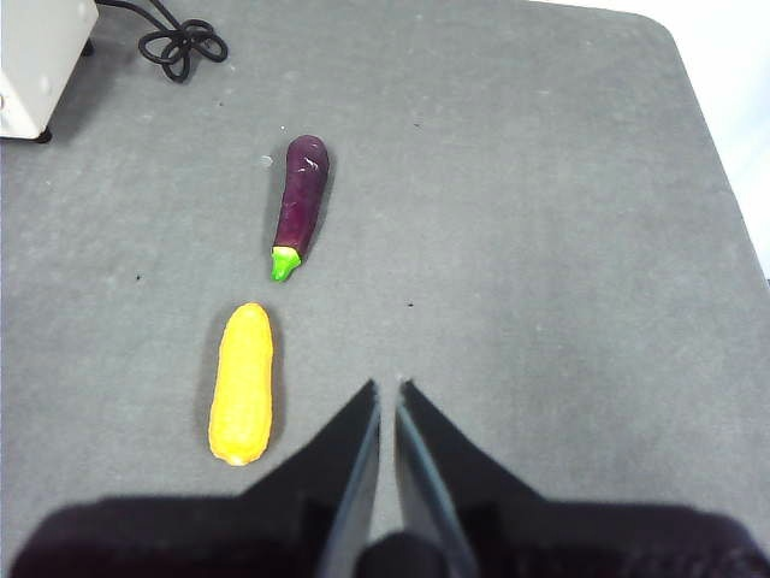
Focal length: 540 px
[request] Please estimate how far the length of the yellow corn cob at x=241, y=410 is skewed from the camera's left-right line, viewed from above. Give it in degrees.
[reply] 88°
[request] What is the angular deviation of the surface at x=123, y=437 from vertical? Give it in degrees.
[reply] 90°
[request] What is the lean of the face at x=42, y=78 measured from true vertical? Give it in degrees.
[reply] 0°
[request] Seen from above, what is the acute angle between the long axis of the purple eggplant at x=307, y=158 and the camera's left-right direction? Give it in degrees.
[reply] 88°
